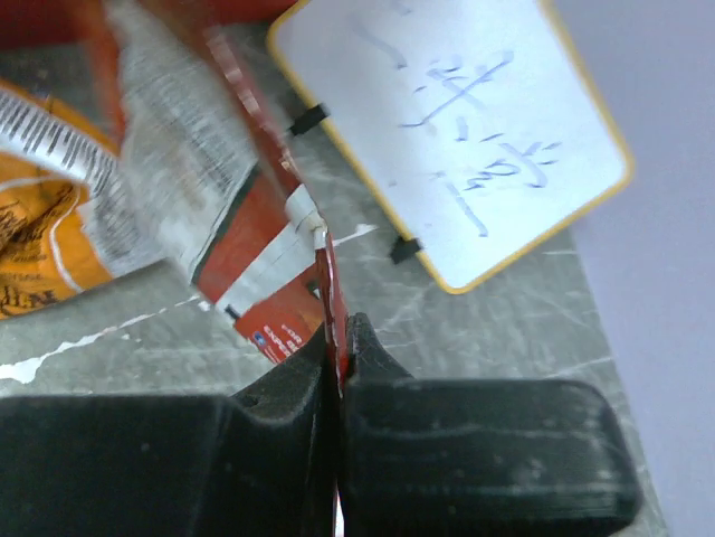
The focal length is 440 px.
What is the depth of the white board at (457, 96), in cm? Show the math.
Physical size: about 21.0 cm
Edge pixels: (355, 168), (556, 27)
Apparent size = sqrt((556 - 355)^2 + (168 - 27)^2) = 246 px
Depth = focal length * physical size / apparent size = 440 * 21.0 / 246 = 37.6 cm
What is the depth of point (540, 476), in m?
0.03
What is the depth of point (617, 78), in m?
0.47
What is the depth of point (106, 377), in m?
0.32
